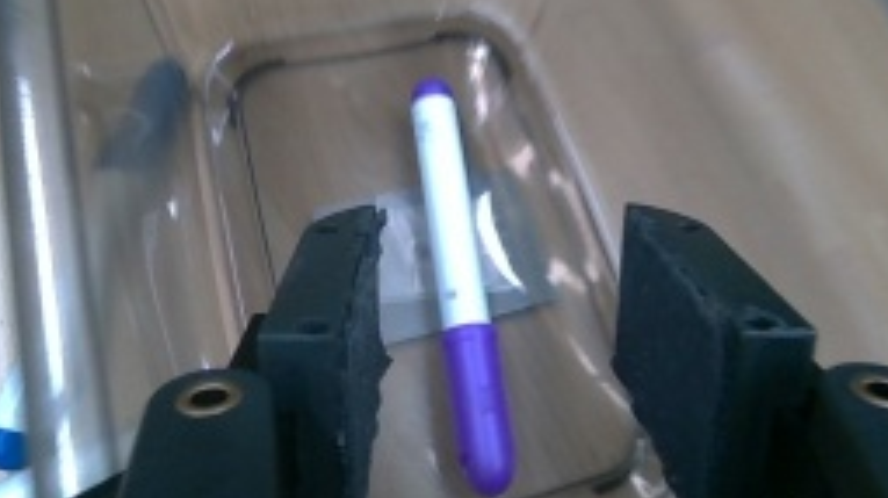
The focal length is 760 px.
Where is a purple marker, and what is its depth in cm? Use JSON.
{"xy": [471, 346], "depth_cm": 22.1}
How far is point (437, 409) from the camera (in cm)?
22.9
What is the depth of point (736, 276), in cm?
8.3
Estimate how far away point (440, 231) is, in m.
0.234
